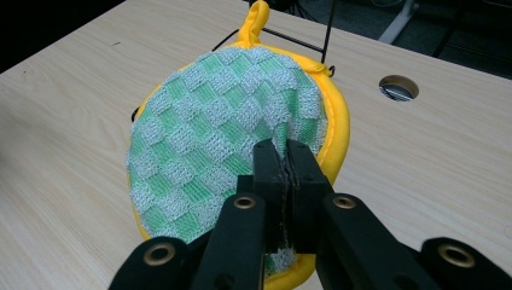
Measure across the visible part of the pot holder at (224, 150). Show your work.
Actual size ≈ 13.3 cm
Opposite edges: (139, 225), (325, 66)
Size in the image = √((325 - 139)² + (225 - 66)²) = 245 px
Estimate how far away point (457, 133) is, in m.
0.30
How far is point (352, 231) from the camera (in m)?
0.06
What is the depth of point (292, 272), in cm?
10.0
